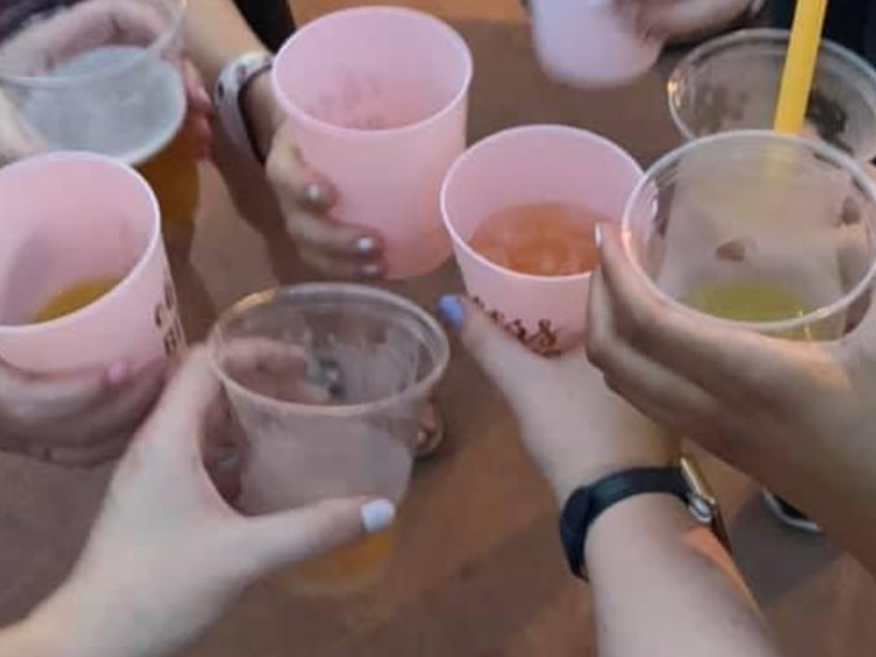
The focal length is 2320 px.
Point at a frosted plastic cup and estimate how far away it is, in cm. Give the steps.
Location: (327, 407)
Opposite edges: (324, 283), (334, 591)
Span in pixels = sqrt((334 - 324)^2 + (591 - 283)^2) = 308 px
Actual span: about 12.2 cm
Distance = focal length * actual span / span in pixels = 2320 * 12.2 / 308 = 91.9 cm
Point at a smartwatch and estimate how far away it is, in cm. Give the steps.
Location: (635, 486)
Opposite edges: (561, 523), (706, 484)
Span in pixels = sqrt((706 - 561)^2 + (523 - 484)^2) = 150 px
Actual span: about 5.7 cm
Distance = focal length * actual span / span in pixels = 2320 * 5.7 / 150 = 88.2 cm
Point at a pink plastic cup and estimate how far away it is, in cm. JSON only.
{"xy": [56, 255], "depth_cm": 89.3}
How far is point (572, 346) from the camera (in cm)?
89.0
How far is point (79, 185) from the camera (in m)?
0.883
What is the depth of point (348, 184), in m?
0.924
